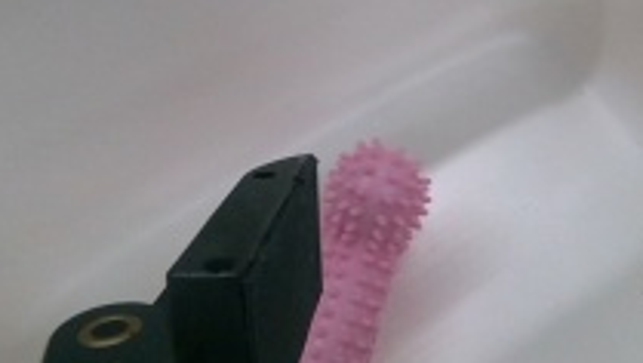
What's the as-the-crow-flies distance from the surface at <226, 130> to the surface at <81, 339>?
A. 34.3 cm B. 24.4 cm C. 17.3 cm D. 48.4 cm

C

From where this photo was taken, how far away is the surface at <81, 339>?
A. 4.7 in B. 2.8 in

B

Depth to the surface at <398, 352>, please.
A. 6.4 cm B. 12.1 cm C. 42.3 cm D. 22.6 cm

D

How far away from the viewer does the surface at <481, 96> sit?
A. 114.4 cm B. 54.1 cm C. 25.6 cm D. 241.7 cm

C

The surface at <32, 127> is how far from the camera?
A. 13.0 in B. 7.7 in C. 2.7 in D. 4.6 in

B

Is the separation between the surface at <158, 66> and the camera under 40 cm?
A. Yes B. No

A

